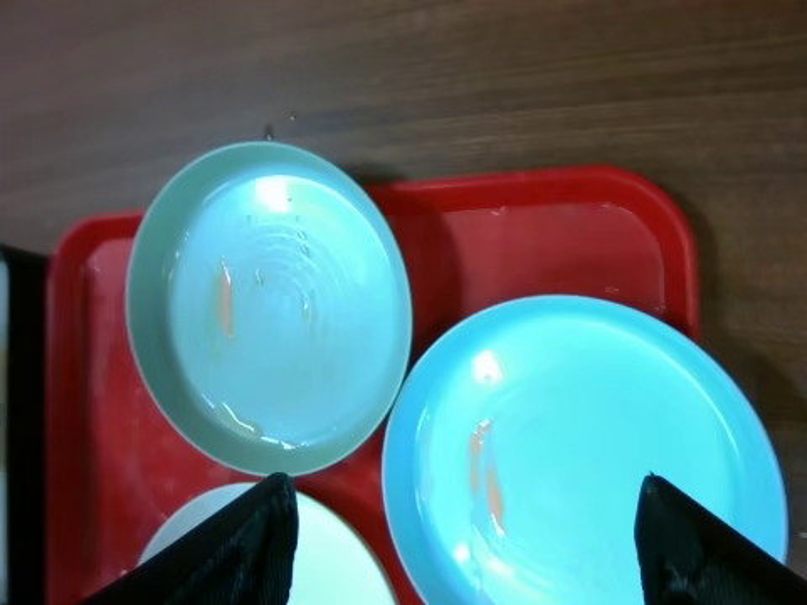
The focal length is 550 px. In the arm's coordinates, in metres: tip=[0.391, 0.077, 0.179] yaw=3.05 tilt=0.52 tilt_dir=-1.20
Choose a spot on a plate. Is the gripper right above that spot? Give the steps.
Plate: pixel (565, 400)
Spot straight below the gripper: (558, 384)
Offset right in the picture ~ 0.003 m
Offset up in the picture ~ -0.008 m
Picture right, in the arm's axes = (cos(yaw), sin(yaw)) = (cos(3.05), sin(3.05)) = (-0.996, 0.091)
Picture up, in the arm's axes = (-sin(yaw), cos(yaw)) = (-0.091, -0.996)
Move = offset right * picture right + offset up * picture up = 0.003 * (-0.996, 0.091) + (-0.008) * (-0.091, -0.996) = (-0.002, 0.008) m
New position = tip + move = (0.391, 0.077) + (-0.002, 0.008) = (0.389, 0.085) m
Length of the move = sqrt((-0.002)**2 + 0.008**2) = 0.008 m
Lined up (within 0.02 m)? 0.008 < 0.02, so yes
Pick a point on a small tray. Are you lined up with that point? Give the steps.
Small tray: pixel (510, 236)
Spot straight below the gripper: (558, 384)
Offset right in the picture ~ -0.026 m
Offset up in the picture ~ 0.076 m
Picture right, in the arm's axes = (cos(yaw), sin(yaw)) = (cos(3.05), sin(3.05)) = (-0.996, 0.091)
Picture up, in the arm's axes = (-sin(yaw), cos(yaw)) = (-0.091, -0.996)
Move = offset right * picture right + offset up * picture up = -0.026 * (-0.996, 0.091) + 0.076 * (-0.091, -0.996) = (0.019, -0.078) m
New position = tip + move = (0.391, 0.077) + (0.019, -0.078) = (0.410, -0.001) m
Length of the move = sqrt(0.019**2 + (-0.078)**2) = 0.080 m
Lined up (within 0.02 m)? 0.080 >= 0.02, so no
